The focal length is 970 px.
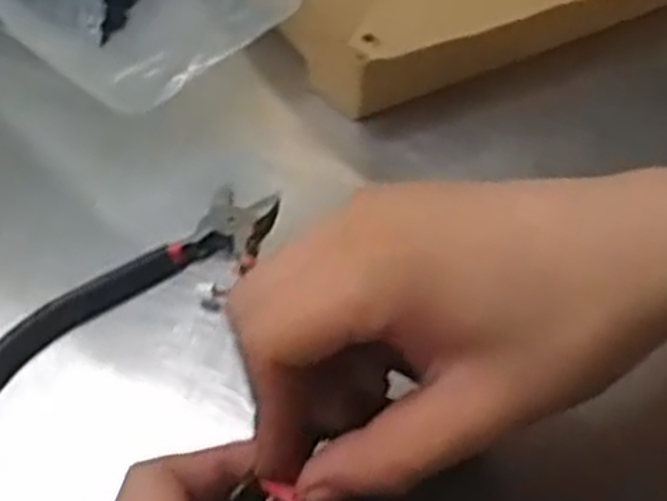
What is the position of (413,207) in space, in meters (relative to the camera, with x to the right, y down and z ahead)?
(0.023, -0.013, 0.291)

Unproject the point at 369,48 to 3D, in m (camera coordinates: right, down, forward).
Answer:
(0.019, -0.106, 0.513)

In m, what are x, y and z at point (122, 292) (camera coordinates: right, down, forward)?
(-0.087, 0.017, 0.399)

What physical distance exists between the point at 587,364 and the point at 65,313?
20.8 cm

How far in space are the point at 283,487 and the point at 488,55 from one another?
25.4cm

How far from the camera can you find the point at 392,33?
0.518 metres

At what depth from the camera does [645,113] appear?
48.3cm

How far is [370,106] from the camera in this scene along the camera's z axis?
472mm

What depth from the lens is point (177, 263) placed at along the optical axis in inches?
16.19

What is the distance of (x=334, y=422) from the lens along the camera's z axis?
0.313 meters

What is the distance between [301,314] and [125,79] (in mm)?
226

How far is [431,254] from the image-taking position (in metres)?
0.277

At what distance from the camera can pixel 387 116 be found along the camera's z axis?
0.471 metres

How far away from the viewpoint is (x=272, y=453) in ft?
0.994

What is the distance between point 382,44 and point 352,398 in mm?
252

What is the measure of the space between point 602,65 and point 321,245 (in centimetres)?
26.2

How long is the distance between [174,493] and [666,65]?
13.51 inches

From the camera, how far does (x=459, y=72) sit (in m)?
0.476
